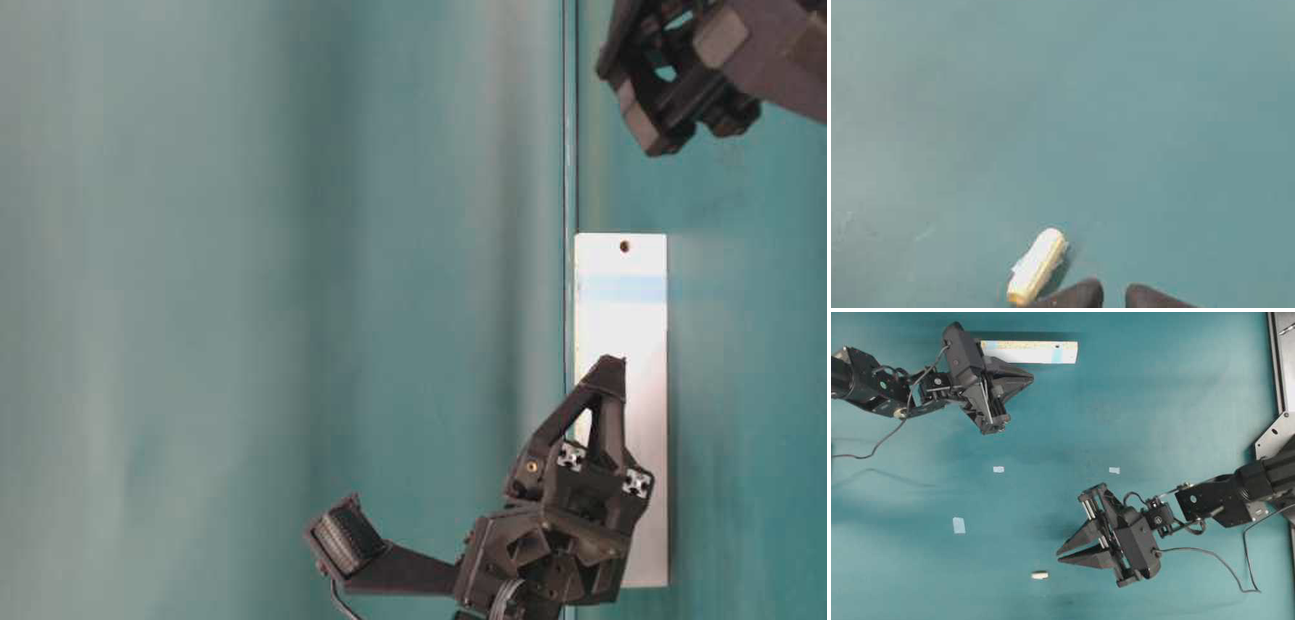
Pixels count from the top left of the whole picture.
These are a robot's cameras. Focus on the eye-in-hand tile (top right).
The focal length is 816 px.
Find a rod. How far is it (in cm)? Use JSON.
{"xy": [1035, 265], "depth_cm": 23.4}
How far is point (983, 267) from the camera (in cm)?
23.5
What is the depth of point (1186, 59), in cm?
30.1
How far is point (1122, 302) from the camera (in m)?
0.238
